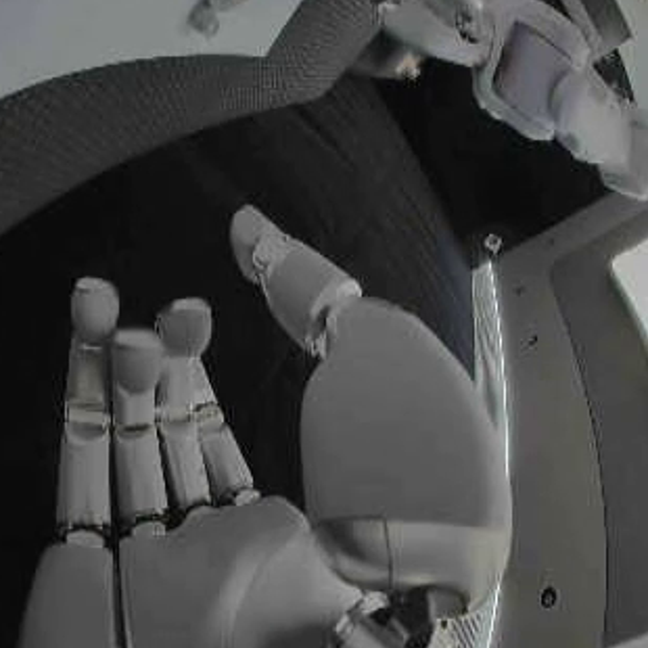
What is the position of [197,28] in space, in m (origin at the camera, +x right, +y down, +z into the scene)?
(-0.091, -0.198, 0.167)

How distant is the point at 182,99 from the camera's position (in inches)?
9.97

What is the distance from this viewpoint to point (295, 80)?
483mm

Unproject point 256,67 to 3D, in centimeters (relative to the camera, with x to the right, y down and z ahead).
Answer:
(-8.0, -29.0, 32.8)

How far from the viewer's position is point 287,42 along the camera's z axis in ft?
1.089

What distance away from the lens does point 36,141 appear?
0.378 ft

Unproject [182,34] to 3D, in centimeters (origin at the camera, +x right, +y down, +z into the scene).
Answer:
(-10.7, -20.2, 17.2)

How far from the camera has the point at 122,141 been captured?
21.5 cm

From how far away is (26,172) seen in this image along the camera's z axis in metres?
0.122

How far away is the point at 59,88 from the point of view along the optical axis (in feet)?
0.350

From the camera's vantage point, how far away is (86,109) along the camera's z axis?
0.470 feet

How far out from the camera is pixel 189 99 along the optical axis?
262mm
